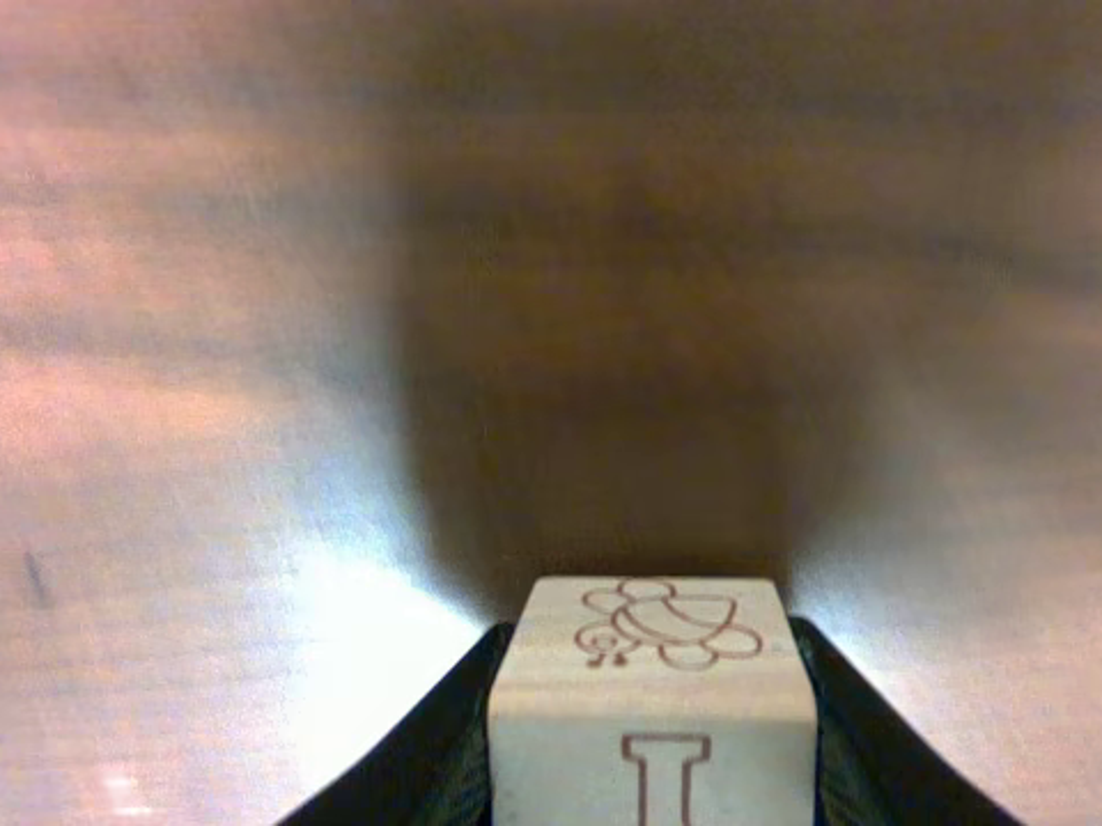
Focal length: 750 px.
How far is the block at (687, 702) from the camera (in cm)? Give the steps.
True size ≈ 3.2 cm
Opposite edges: (490, 702), (813, 702)
Apparent size = 813 - 490 = 323 px
Distance from the camera = focal length · true size / apparent size = 750 · 3.2 / 323 = 7.4 cm
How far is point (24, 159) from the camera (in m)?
0.083
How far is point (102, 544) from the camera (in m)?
0.097
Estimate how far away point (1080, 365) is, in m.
0.091
